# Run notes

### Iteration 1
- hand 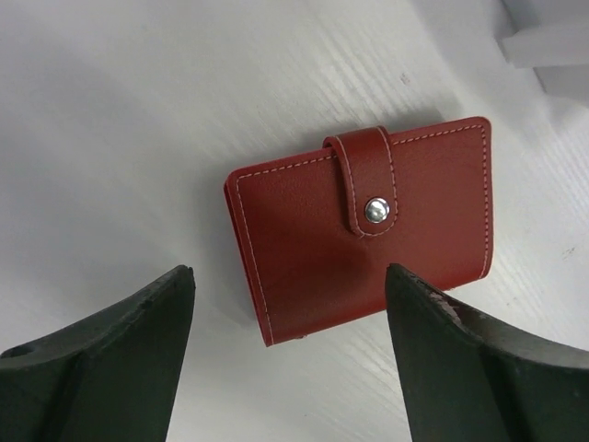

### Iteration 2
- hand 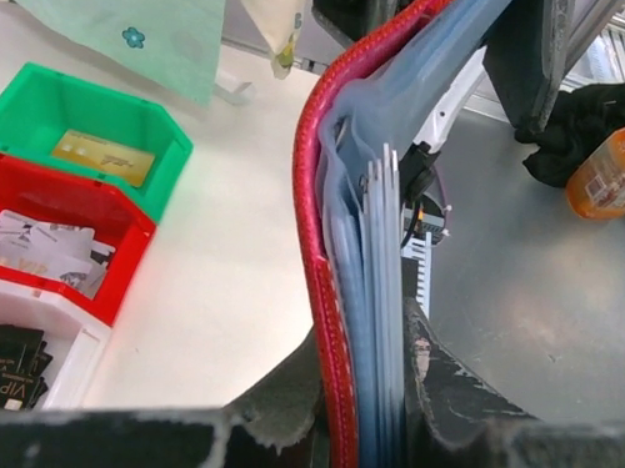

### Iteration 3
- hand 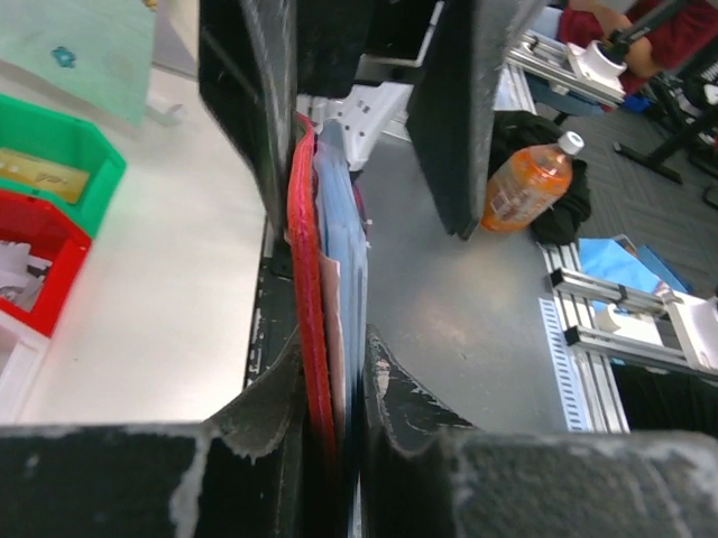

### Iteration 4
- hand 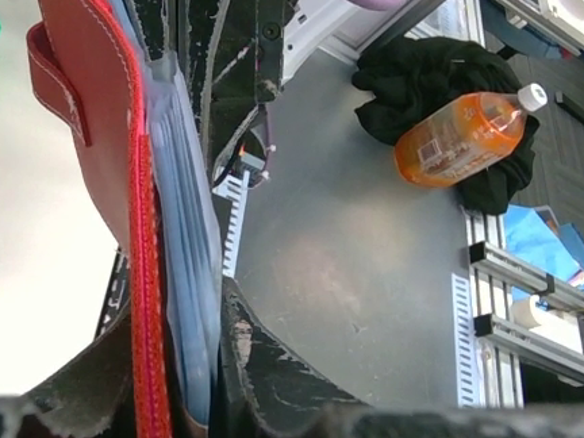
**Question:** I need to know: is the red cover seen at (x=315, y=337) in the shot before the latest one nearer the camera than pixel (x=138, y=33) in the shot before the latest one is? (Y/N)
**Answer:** Y.

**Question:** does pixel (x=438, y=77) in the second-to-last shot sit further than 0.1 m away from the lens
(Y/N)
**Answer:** Y.

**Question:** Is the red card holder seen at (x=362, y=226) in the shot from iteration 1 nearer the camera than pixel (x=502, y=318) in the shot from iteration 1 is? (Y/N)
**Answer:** Y.

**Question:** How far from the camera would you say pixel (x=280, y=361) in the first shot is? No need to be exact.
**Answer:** Roughly 0.19 m.

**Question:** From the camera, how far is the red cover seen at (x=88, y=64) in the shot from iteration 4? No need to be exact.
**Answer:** Roughly 0.13 m.

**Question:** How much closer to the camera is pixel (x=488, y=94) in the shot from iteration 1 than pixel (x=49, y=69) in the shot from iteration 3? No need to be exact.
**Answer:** 0.39 m.

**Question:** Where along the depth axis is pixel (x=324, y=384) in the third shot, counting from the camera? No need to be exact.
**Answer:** Roughly 0.09 m.

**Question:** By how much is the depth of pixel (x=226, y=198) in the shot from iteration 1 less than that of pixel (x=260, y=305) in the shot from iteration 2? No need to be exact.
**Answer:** 0.46 m.

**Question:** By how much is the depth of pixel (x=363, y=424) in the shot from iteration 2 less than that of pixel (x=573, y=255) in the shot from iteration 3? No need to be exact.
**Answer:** 0.84 m.

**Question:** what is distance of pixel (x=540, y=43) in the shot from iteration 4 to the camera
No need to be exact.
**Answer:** Roughly 1.50 m.

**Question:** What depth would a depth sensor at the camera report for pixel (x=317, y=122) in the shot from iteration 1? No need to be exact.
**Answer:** Roughly 0.16 m.

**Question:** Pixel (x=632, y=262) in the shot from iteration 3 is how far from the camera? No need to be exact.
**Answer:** Roughly 2.22 m.

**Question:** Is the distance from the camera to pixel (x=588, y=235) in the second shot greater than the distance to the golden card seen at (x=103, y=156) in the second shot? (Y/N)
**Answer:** Y.

